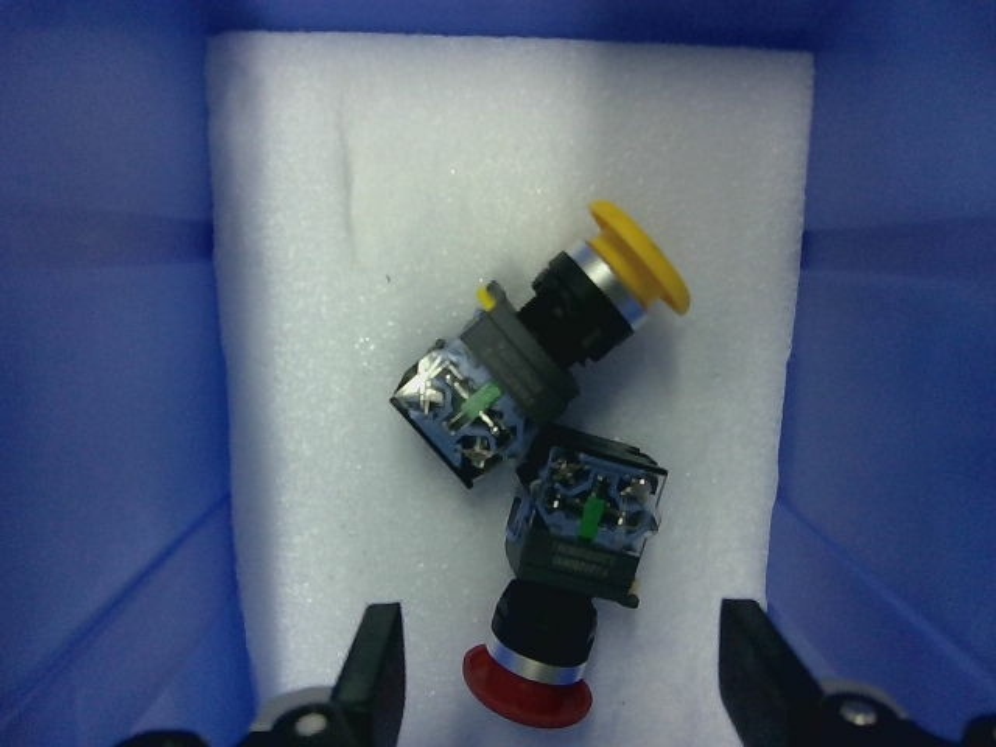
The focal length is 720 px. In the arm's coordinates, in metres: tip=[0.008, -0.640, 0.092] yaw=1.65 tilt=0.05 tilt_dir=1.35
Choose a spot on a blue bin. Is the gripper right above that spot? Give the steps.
Blue bin: pixel (122, 638)
Spot straight below the gripper: (544, 574)
Gap right in the picture ~ -0.096 m
Gap up in the picture ~ 0.002 m
Picture right, in the arm's axes = (cos(yaw), sin(yaw)) = (cos(1.65), sin(1.65)) = (-0.079, 0.997)
Picture up, in the arm's axes = (-sin(yaw), cos(yaw)) = (-0.997, -0.079)
Move = gap right * picture right + gap up * picture up = -0.096 * (-0.079, 0.997) + 0.002 * (-0.997, -0.079) = (0.006, -0.096) m
Goal = tip + move = (0.008, -0.640) + (0.006, -0.096) = (0.014, -0.736) m
Distance to move = sqrt(0.006**2 + (-0.096)**2) = 0.096 m
Lined up (within 0.02 m)? 0.096 >= 0.02, so no
